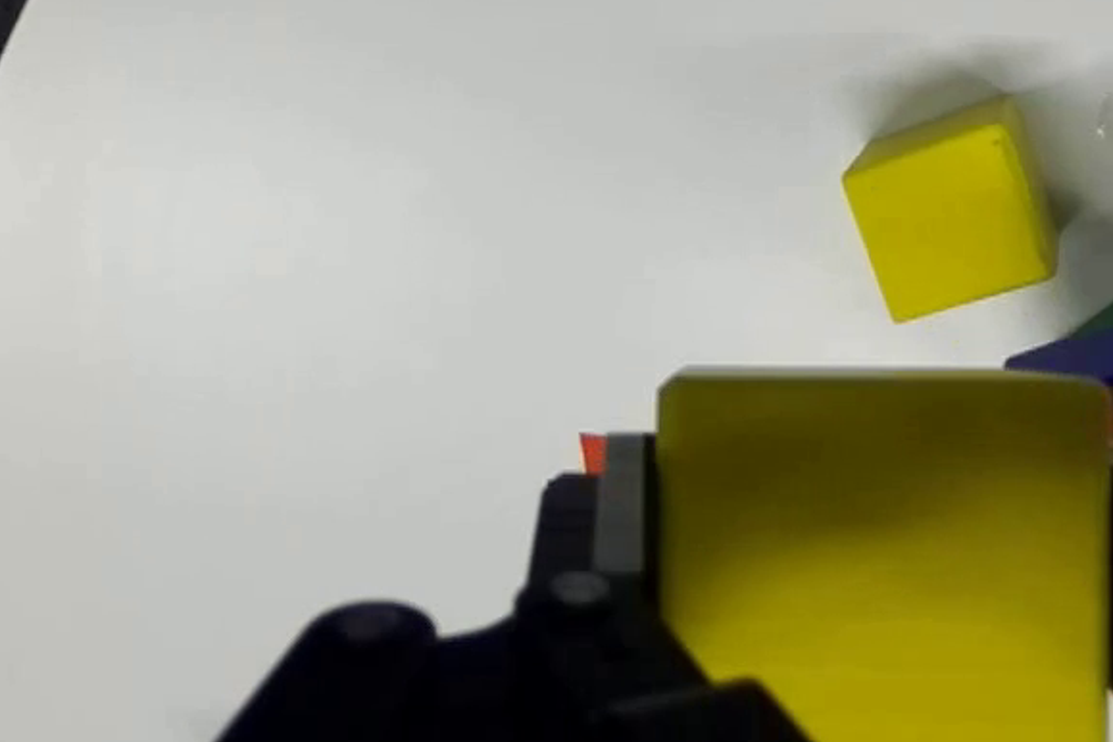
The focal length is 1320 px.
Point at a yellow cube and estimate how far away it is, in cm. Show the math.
Location: (944, 185)
Endpoints: (864, 241), (1041, 182)
Size in the image = sqrt((1041 - 864)^2 + (241 - 182)^2) = 187 px
Physical size: about 5.3 cm
Distance from the camera = focal length * physical size / size in the image = 1320 * 5.3 / 187 = 37.4 cm
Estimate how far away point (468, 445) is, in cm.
52.9
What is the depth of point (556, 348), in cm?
50.1
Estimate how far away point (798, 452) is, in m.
0.154
